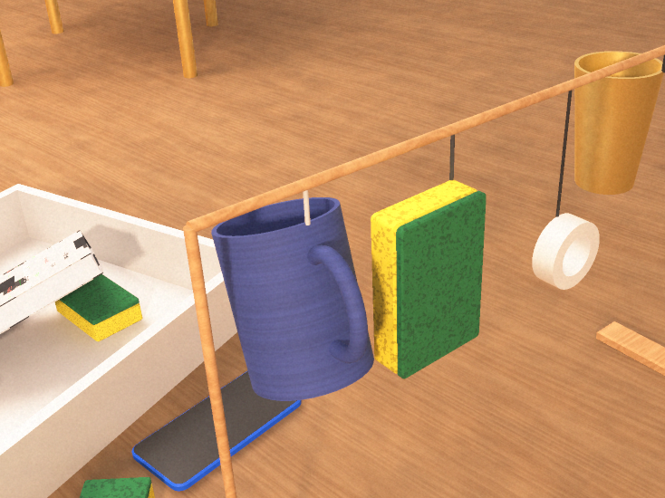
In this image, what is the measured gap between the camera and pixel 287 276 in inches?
18.03

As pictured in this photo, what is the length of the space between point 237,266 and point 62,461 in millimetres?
378

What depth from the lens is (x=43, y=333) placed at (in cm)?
94.4

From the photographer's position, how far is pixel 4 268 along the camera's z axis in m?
1.073

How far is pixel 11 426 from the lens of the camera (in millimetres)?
811

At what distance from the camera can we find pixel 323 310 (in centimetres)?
46.8

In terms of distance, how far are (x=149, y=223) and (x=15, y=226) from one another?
0.758 feet

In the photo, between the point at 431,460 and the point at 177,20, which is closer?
the point at 431,460

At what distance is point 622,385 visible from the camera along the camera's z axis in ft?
2.705

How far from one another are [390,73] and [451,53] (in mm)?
176

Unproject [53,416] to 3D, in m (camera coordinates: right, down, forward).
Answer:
(-0.240, 0.145, 0.717)

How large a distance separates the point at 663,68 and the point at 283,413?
1.493 feet

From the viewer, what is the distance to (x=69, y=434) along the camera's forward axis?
0.739 m

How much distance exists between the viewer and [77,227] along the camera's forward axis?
1073 mm

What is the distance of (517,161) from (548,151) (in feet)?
0.208

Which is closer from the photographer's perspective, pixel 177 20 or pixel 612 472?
pixel 612 472

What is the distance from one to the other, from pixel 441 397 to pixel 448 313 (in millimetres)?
321

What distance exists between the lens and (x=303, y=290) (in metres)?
0.461

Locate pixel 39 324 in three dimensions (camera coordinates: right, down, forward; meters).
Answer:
(-0.337, 0.087, 0.960)

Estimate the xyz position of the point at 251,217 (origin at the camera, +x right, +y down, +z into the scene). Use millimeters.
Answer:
(-51, -20, 520)
